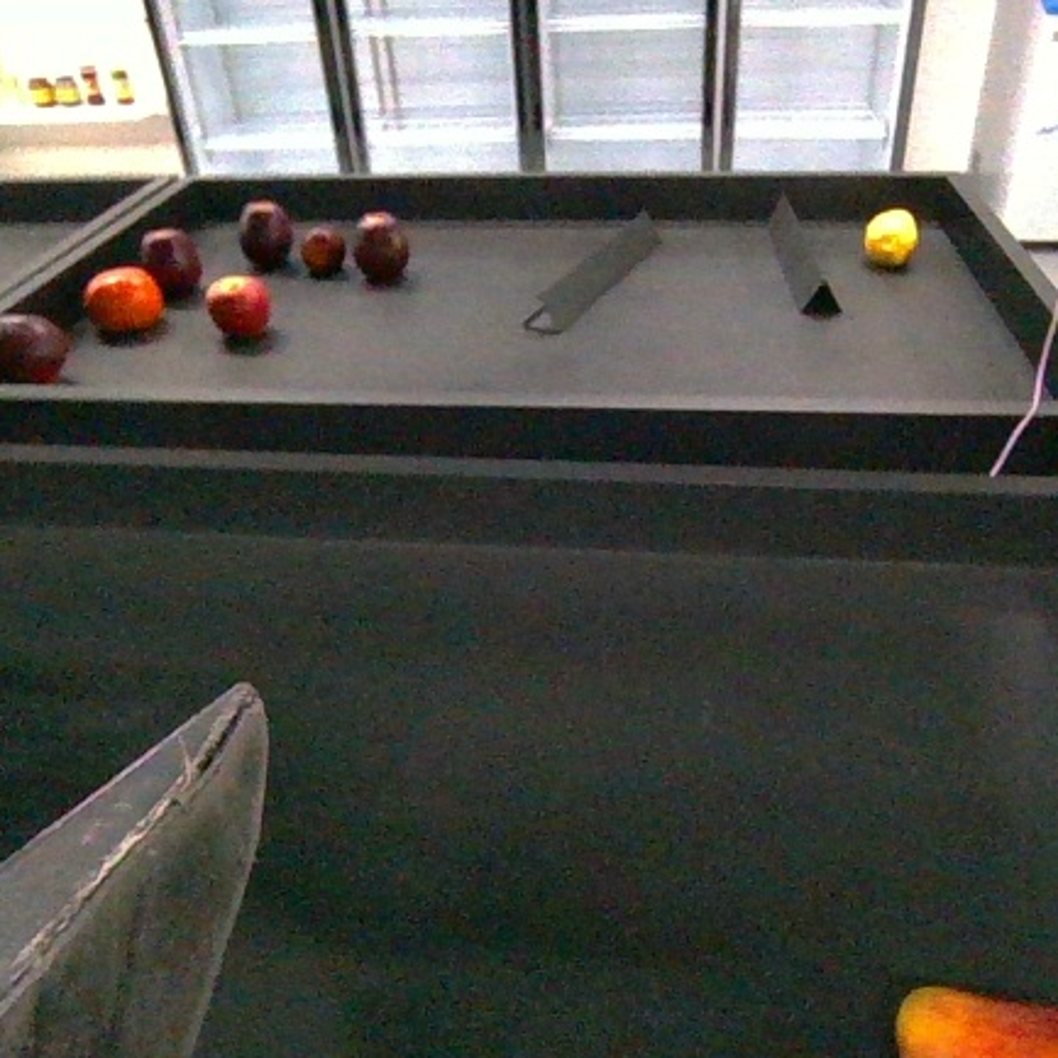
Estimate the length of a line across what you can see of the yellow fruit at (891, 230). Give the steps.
Real size ~ 8.4 cm
Endpoints: (891, 208), (891, 269)
Apparent size = 269 - 208 = 61 px
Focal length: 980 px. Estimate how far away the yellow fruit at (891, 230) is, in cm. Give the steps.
Distance from the camera = focal length * real size / apparent size = 980 * 8.4 / 61 = 135.0 cm
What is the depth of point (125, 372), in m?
1.11
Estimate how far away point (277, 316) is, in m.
1.25
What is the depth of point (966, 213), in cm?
139.1
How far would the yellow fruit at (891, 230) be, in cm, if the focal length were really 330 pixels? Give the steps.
Distance from the camera = focal length * real size / apparent size = 330 * 8.4 / 61 = 45.4 cm
